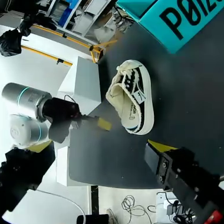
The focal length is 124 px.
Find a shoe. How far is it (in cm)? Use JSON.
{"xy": [132, 98], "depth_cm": 30.4}
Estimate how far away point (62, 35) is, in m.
1.984
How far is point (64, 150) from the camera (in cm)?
124.2
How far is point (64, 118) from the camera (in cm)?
30.1
